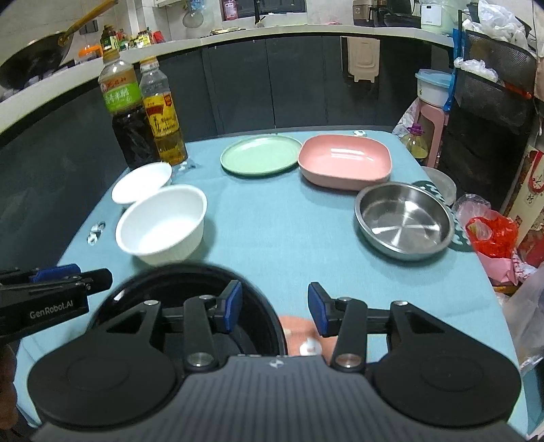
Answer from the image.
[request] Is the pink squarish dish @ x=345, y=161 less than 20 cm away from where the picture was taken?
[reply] no
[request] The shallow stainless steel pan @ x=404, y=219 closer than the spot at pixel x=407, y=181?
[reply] yes
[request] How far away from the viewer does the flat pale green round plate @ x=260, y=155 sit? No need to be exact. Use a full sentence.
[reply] The camera is separated from the flat pale green round plate @ x=260, y=155 by 44 cm.
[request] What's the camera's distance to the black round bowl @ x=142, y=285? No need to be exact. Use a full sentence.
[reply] From the viewpoint of this photo, the black round bowl @ x=142, y=285 is 20 cm away.
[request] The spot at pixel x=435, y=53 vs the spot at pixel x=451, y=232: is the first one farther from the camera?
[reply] yes
